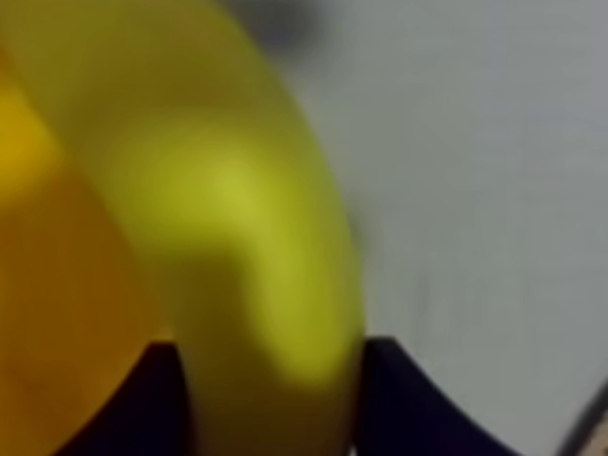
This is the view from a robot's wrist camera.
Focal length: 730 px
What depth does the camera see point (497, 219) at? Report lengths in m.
Roughly 0.333 m from the viewpoint.
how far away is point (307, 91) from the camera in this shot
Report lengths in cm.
Looks like 33.8 cm.
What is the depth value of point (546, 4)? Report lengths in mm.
The camera is 330 mm from point (546, 4).
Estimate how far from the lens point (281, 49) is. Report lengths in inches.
Point (281, 49) sits about 13.3 in away.
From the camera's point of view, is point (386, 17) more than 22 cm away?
yes
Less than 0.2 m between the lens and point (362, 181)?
no
